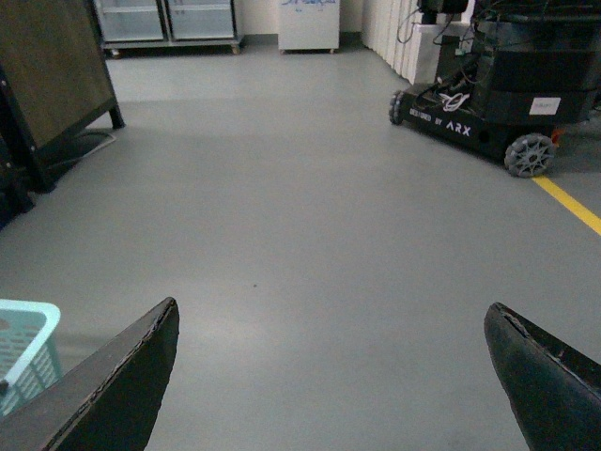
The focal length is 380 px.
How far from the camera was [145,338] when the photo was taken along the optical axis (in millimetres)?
80

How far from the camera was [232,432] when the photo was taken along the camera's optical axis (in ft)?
2.015

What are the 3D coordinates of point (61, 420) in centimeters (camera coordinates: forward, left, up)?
(6.0, 3.9, -3.1)

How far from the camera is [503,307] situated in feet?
0.306

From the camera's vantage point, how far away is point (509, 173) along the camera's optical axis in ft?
4.448

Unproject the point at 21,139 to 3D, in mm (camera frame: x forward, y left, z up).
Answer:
(1239, 936, 303)

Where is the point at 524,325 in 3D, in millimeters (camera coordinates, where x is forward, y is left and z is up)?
(87, -52, -22)

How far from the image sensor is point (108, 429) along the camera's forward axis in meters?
0.070

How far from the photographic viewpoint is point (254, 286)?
90.6 cm

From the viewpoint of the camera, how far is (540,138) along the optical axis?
123.9cm

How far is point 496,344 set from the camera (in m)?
0.095

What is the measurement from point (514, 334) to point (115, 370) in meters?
0.087

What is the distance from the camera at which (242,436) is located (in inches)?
23.94
